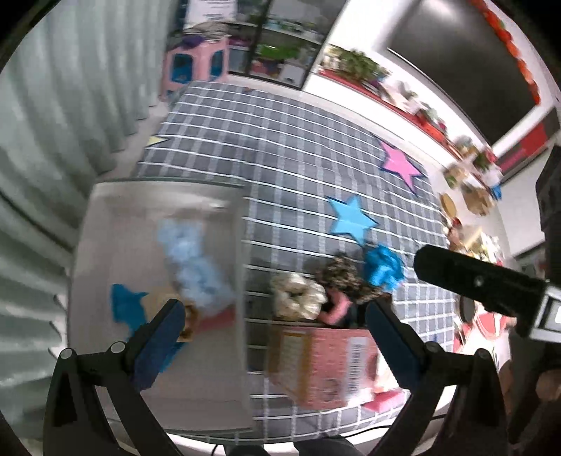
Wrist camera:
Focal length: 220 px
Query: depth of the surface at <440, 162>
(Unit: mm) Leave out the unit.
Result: 1746
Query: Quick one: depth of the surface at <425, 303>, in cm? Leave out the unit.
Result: 39.5
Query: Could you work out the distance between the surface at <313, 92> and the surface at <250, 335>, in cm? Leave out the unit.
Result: 175.1
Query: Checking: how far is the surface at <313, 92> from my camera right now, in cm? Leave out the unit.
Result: 140.6
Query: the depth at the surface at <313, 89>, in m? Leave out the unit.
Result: 1.381
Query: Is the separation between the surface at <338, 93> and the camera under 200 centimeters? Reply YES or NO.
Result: YES
